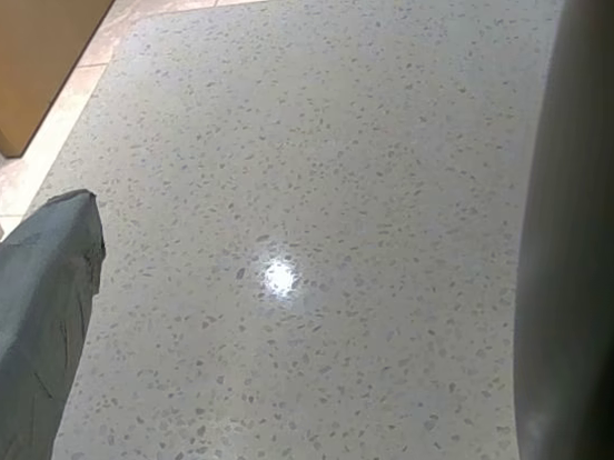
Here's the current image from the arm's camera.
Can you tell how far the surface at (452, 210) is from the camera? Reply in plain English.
Looks like 341 mm.

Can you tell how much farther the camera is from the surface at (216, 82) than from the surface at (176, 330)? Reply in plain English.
Estimated 124 mm.

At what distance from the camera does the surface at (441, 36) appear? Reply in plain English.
It's about 429 mm away.

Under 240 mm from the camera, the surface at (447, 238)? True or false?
False.

